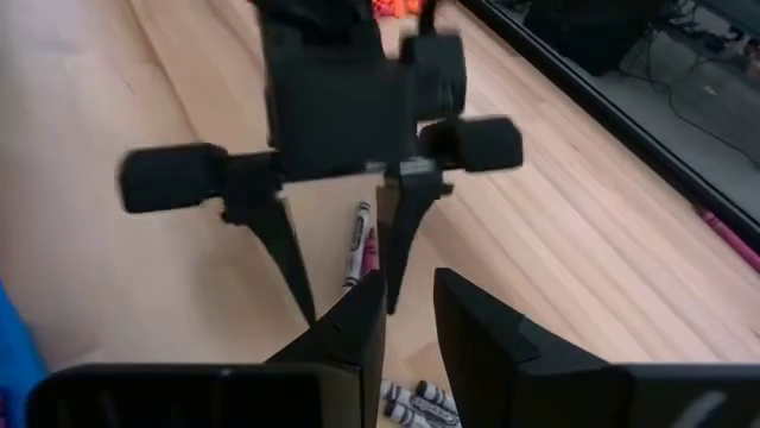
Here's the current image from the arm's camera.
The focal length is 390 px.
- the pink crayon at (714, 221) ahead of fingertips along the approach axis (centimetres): 23.8
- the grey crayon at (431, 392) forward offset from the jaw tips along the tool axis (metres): 0.070
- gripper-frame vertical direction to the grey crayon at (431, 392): down
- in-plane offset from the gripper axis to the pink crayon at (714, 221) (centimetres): 30.4 right; 7.4 down
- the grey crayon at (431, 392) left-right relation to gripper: right
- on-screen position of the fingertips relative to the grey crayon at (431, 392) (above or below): above
